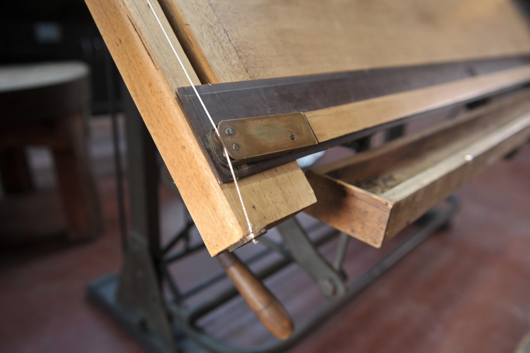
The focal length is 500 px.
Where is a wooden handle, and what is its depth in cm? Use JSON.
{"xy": [257, 297], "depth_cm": 58.6}
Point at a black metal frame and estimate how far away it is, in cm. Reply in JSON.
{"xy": [153, 266], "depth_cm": 93.1}
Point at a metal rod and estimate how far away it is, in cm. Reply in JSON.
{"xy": [116, 149], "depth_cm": 101.6}
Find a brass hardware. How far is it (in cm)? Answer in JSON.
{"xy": [265, 136], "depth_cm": 49.3}
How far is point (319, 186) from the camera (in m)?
0.558
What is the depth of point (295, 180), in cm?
50.9
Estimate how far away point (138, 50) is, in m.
0.496
